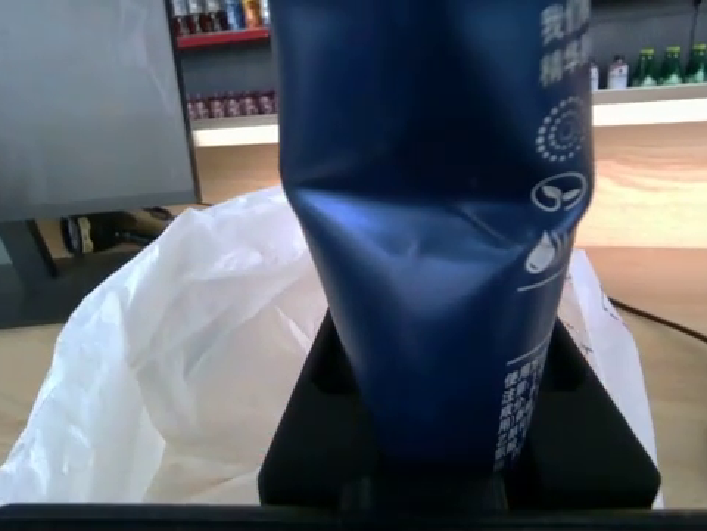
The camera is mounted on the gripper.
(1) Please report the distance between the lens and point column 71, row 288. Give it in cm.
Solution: 63.3 cm.
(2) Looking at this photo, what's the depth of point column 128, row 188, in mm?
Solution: 556 mm.
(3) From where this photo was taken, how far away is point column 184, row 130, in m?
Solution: 0.538 m.
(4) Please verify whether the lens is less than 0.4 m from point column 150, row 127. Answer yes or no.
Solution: No.
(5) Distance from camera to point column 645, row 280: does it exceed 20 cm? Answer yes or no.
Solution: Yes.
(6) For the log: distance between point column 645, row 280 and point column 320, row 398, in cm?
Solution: 51.4 cm.
